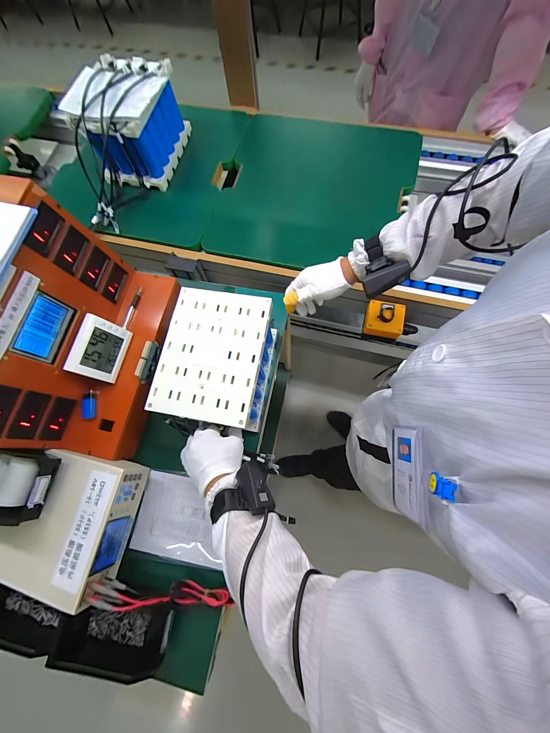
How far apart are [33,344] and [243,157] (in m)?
0.706

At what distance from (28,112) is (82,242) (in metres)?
0.838

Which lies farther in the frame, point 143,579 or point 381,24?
point 381,24

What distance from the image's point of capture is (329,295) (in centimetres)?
47.3

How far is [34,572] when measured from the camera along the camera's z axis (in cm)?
45.7

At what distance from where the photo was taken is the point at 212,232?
0.794 metres

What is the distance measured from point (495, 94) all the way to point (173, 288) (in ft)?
3.197

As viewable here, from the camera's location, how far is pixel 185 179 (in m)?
0.781

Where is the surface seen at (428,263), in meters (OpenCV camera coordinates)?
(0.231, -0.156, 0.414)

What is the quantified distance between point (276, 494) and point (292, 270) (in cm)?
103.1

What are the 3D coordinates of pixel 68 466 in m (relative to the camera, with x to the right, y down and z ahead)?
(-0.375, 0.181, 0.500)

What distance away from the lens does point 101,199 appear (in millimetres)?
700

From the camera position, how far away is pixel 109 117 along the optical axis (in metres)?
0.613

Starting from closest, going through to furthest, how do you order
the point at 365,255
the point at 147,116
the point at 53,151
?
the point at 365,255 → the point at 147,116 → the point at 53,151

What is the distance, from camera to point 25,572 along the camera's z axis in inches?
17.99

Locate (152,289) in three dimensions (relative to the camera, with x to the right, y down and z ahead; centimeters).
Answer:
(-27.3, -17.0, 61.1)

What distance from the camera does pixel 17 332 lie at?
1.430 feet

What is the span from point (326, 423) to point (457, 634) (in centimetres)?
123.3

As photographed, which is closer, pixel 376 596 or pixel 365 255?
pixel 376 596

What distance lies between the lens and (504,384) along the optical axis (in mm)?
202

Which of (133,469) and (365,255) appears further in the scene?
(133,469)

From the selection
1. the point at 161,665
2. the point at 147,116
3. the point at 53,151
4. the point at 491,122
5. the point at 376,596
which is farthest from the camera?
the point at 53,151

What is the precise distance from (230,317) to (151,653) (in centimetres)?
61.2
